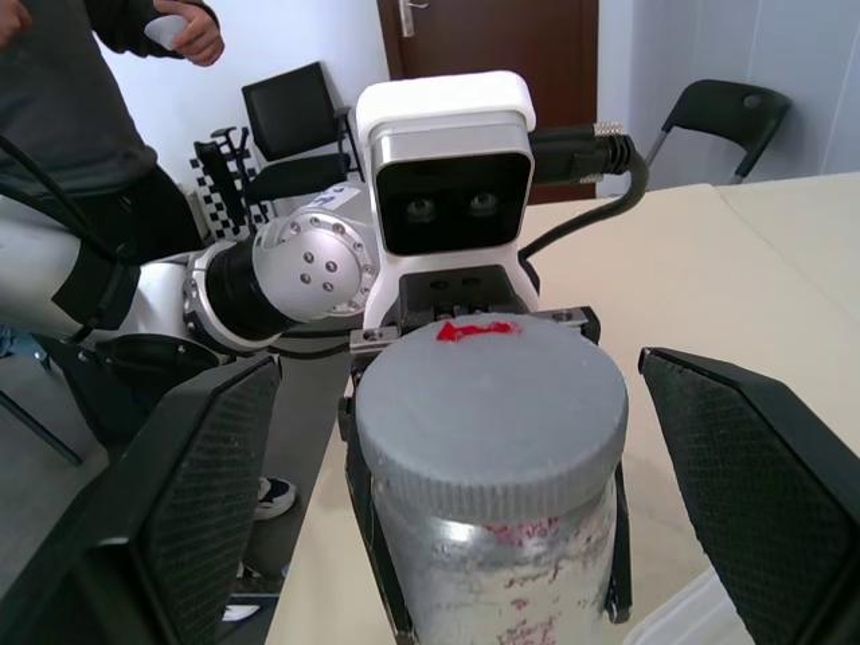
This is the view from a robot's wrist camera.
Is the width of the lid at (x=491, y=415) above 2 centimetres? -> Yep.
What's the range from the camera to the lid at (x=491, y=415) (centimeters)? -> 8.7 centimetres.
